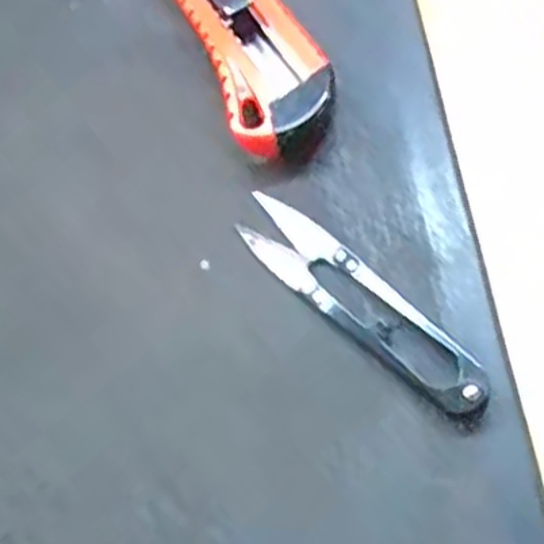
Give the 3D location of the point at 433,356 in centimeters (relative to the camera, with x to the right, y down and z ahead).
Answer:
(4.9, 2.5, 26.8)

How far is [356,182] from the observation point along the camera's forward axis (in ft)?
0.989

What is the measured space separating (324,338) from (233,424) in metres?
0.038

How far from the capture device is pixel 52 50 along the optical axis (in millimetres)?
359

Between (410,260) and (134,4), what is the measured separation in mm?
160

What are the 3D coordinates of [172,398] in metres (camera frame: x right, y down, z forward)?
(-0.031, 0.040, 0.281)

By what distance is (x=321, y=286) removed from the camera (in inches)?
11.25

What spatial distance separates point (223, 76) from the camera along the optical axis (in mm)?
302

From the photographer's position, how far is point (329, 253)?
11.44 inches

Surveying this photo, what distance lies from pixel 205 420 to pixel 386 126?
4.67 inches

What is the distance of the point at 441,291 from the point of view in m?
0.278

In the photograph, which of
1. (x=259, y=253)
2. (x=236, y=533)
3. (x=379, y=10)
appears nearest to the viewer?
(x=236, y=533)

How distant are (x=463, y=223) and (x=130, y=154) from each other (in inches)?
6.29

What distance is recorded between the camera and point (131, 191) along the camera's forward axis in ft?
1.282

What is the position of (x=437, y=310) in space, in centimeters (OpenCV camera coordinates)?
(5.2, 1.2, 27.6)

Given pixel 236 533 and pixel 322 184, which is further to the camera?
pixel 322 184

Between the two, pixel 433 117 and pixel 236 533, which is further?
pixel 433 117

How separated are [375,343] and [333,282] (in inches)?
1.00

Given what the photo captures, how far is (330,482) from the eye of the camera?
26.5 cm

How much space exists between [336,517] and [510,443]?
0.055 metres

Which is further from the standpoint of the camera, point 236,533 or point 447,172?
point 447,172

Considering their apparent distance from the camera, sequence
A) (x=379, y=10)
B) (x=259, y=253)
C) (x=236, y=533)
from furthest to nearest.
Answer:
(x=379, y=10) → (x=259, y=253) → (x=236, y=533)

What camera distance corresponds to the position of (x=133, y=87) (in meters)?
0.372
